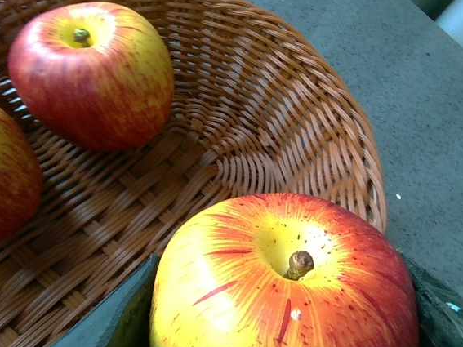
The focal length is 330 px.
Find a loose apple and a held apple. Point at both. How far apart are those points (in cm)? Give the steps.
Loose apple: pixel (91, 74), depth ≈ 13.5 cm
Held apple: pixel (287, 300), depth ≈ 6.6 cm
Offset in the image plane ≈ 10.2 cm
Depth offset = 13.5 - 6.6 = 6.9 cm
Total distance = √(offset in the image plane² + depth offset²) = √(10.2² + 6.9²) = 12.3 cm
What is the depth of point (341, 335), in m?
0.06
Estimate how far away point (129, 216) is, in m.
0.18
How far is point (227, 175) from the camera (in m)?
0.20
